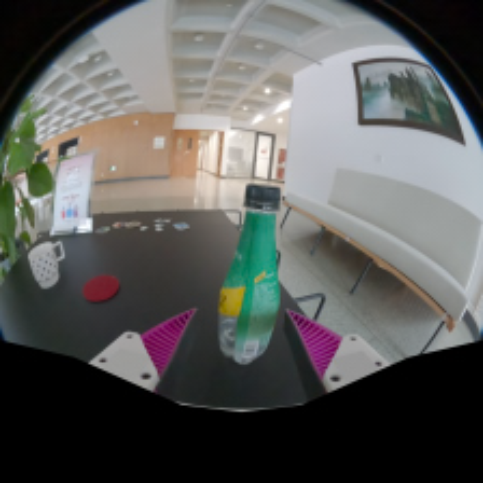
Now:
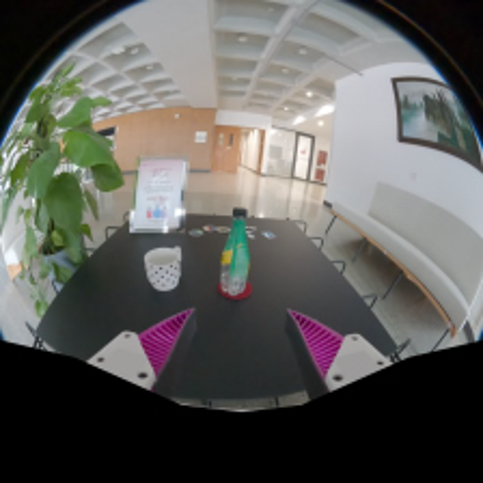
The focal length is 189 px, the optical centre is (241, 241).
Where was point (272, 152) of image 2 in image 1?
[233, 154]
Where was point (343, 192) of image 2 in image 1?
[302, 186]
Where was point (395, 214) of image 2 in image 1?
[359, 200]
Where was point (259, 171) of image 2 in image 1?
[219, 173]
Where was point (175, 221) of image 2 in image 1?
[84, 219]
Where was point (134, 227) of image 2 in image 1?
[53, 230]
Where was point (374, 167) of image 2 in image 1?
[333, 154]
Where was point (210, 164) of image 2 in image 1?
[169, 170]
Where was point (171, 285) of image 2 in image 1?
[50, 283]
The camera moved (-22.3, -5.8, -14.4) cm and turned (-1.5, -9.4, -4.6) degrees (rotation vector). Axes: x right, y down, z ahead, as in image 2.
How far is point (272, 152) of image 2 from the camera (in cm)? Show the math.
Match in image 1: (233, 154)
Lens distortion: too large to triangulate
Depth ~ 662.1 cm
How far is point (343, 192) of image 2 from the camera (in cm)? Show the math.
Match in image 1: (302, 186)
Lens distortion: too large to triangulate
Depth ~ 299.6 cm
